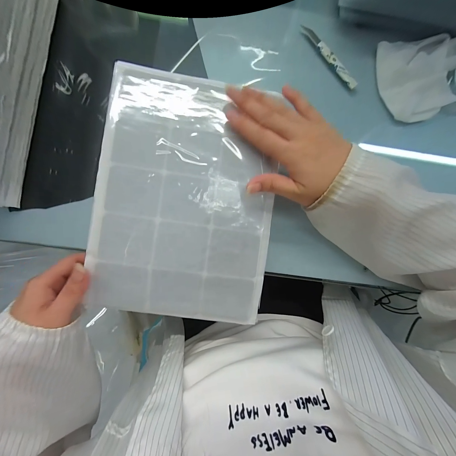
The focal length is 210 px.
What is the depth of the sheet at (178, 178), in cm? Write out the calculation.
Edge pixels: (201, 78), (167, 315)
True size across the line of sight ≈ 26.8 cm
Size in the image = √((201 - 167)² + (315 - 78)²) = 239 px
Depth = focal length · true size / size in the image = 210 · 26.8 / 239 = 23.5 cm
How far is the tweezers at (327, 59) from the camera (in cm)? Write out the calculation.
Edge pixels: (302, 24), (354, 88)
True size across the line of sight ≈ 11.3 cm
Size in the image = √((354 - 302)² + (88 - 24)²) = 82 px
Depth = focal length · true size / size in the image = 210 · 11.3 / 82 = 28.9 cm
